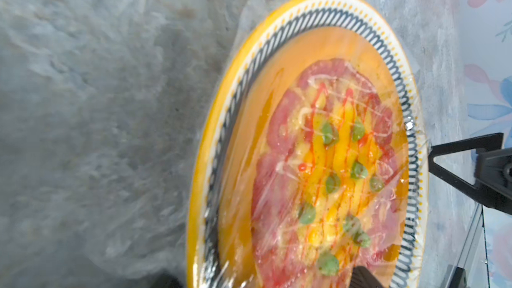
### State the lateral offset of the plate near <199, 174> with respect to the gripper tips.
0.020 m left.

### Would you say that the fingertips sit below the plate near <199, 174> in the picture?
Yes.

